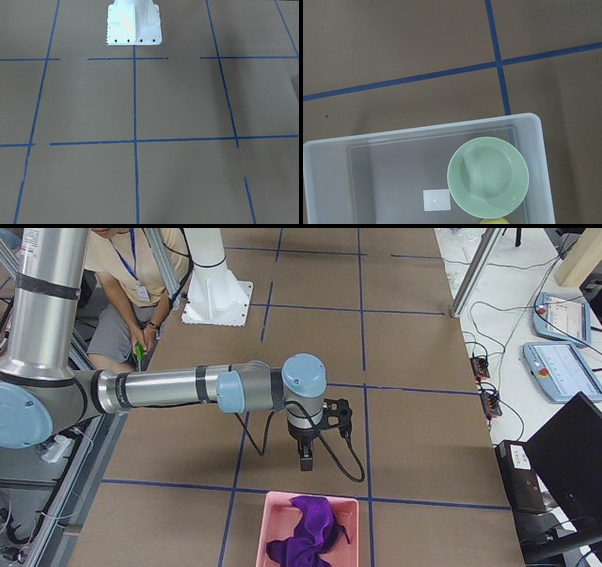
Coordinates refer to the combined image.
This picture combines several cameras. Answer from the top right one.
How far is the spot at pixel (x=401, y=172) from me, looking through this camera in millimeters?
414 millimeters.

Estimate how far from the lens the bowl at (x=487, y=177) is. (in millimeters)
401 millimeters.

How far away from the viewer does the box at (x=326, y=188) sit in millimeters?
415 millimeters.

